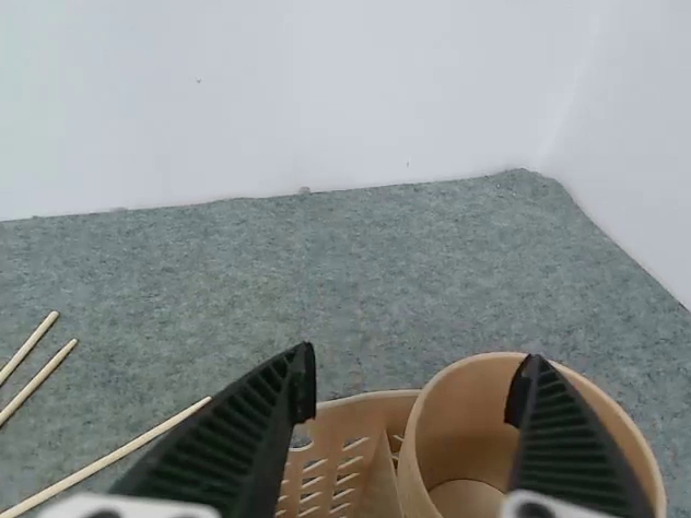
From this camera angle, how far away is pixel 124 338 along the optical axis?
36.9 cm

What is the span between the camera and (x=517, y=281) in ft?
1.395

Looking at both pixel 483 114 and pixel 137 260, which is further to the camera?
pixel 483 114

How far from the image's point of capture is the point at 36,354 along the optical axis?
35.7 centimetres

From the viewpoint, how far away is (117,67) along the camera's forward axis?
41.4 centimetres

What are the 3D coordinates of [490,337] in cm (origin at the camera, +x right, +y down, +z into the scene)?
(11.1, 6.0, 38.3)

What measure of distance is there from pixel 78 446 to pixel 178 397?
6.5cm

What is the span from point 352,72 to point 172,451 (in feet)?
1.452

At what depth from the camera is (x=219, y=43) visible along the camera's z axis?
1.386 feet

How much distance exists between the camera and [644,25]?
1.529ft

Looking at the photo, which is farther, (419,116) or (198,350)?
(419,116)

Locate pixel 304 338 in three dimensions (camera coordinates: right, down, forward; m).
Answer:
(-0.031, 0.059, 0.372)

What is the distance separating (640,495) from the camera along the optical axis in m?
0.078

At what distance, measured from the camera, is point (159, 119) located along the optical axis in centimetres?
45.3

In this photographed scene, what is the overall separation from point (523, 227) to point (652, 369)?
161 millimetres

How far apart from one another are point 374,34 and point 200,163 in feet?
0.678
